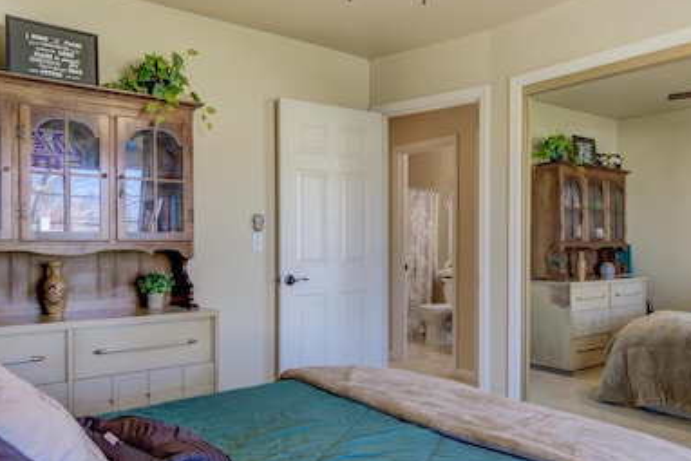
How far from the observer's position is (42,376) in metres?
2.58

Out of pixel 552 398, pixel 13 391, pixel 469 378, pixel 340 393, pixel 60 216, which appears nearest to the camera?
pixel 13 391

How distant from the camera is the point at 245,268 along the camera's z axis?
3699 millimetres

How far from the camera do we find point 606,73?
305cm

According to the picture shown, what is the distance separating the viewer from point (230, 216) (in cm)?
366

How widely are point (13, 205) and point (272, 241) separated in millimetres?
1518

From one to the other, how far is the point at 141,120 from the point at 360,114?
1545mm

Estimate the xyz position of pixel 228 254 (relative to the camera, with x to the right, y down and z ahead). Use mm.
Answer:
(-713, 148, 3638)

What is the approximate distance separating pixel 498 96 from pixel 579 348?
5.16 feet

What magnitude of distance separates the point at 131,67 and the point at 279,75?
0.98 metres

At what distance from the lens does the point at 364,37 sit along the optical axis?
386 centimetres

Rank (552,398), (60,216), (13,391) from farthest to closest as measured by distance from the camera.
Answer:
(552,398) > (60,216) > (13,391)

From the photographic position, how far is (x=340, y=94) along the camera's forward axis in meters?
4.24

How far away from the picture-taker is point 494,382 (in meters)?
3.52

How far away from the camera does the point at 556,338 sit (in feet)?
11.1

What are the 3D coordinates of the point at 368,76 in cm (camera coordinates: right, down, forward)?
(17, -114, 438)

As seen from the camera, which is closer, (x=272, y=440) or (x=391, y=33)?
(x=272, y=440)

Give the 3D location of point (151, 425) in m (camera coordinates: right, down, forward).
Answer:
(-0.43, 0.44, 1.31)

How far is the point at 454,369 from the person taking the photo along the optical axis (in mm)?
5117

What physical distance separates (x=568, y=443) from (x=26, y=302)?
2.63 meters

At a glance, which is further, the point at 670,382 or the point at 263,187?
the point at 263,187

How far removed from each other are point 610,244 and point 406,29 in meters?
1.79

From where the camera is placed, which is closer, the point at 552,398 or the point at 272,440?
the point at 272,440
